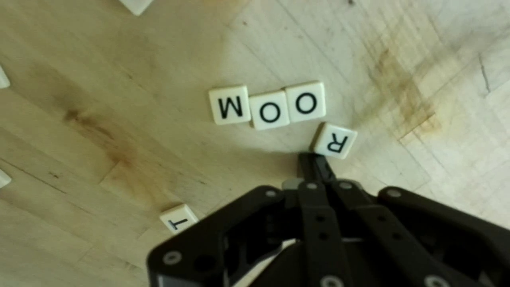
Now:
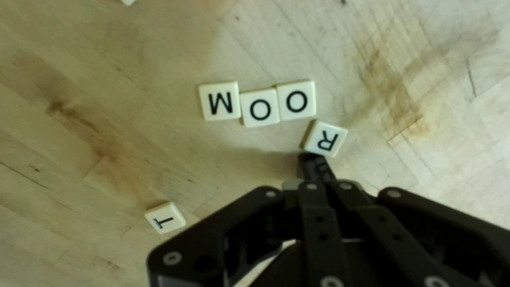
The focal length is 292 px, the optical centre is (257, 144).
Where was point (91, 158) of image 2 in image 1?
[106, 164]
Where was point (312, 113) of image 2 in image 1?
[322, 113]
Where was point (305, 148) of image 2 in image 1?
[315, 150]
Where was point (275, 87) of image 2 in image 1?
[284, 90]
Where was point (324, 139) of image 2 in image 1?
[334, 142]
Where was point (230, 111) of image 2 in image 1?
[240, 115]
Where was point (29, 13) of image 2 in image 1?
[43, 27]
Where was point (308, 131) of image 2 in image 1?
[318, 133]
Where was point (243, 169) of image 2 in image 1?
[254, 171]
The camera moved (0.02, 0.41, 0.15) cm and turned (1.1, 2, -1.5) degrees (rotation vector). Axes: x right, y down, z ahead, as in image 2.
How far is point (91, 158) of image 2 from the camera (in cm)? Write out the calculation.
Match in image 1: (106, 164)
Lens distortion: small
Corrected for the turn = (106, 164) rotated by (-1.1, -2, 1.5) degrees = (92, 166)
Shift in y = 166 - 158 = 8 px, too small to triangulate
Estimated depth ≈ 15.9 cm
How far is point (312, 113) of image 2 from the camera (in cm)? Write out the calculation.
Match in image 1: (322, 113)
Lens distortion: small
Corrected for the turn = (322, 113) rotated by (-1.1, -2, 1.5) degrees = (312, 120)
Shift in y = 120 - 113 = 7 px, too small to triangulate
Estimated depth ≈ 15.2 cm
